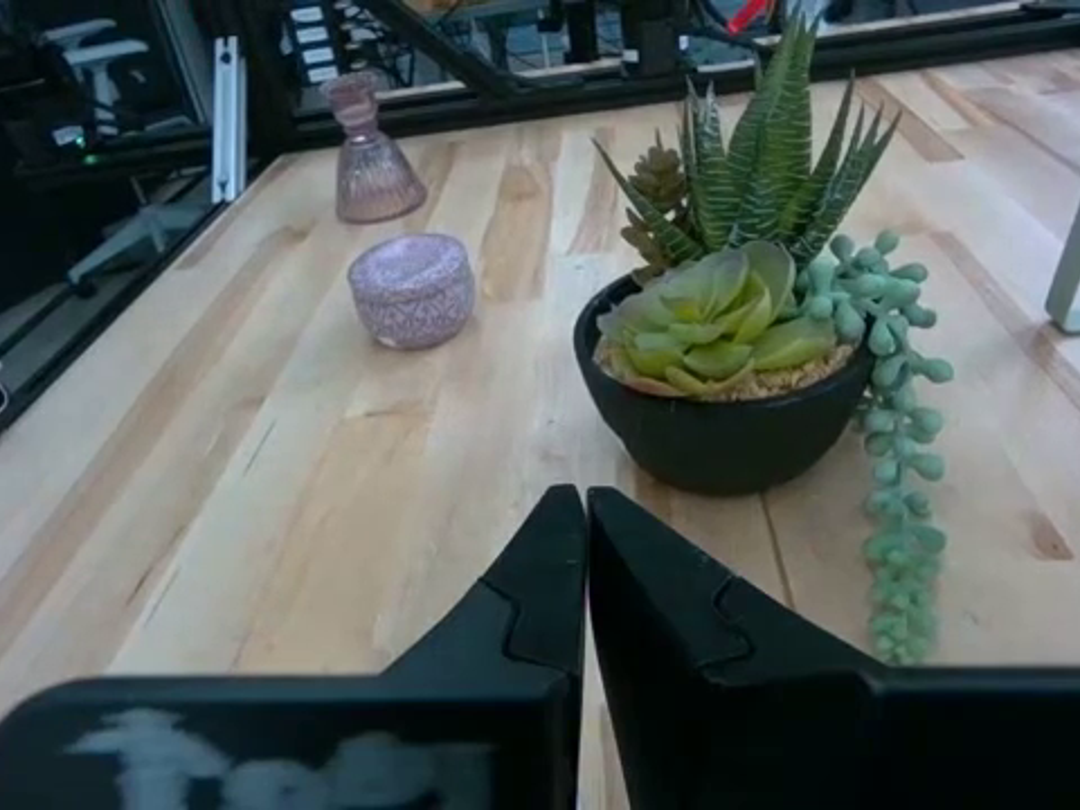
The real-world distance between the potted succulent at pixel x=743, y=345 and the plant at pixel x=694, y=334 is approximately 0.6 inches.
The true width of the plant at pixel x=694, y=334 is 2.3 inches.
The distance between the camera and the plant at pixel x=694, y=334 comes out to 8.7 inches.
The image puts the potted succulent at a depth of 8.7 inches.
